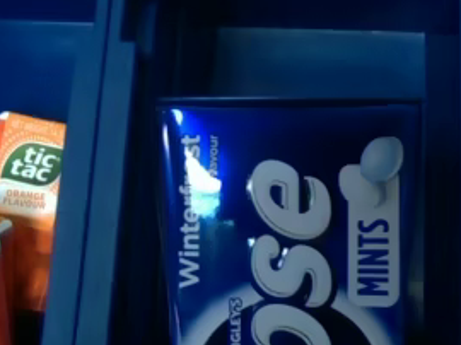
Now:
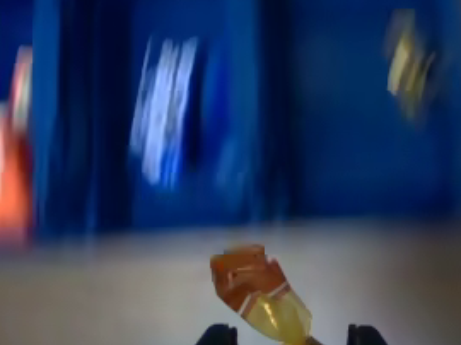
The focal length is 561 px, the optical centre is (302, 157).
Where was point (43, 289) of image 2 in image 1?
out of view
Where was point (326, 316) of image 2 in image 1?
out of view
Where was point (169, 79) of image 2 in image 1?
hidden
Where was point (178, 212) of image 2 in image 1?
out of view
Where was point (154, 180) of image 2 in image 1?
out of view
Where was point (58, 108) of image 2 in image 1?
[112, 269]
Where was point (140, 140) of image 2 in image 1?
hidden
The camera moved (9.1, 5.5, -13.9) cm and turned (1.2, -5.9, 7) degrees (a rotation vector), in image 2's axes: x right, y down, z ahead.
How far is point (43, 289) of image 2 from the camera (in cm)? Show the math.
Match in image 1: out of view, so can't triangulate
Depth by eye: about 33.5 cm
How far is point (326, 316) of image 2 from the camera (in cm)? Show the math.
Match in image 1: out of view, so can't triangulate
Depth by eye: about 30.8 cm
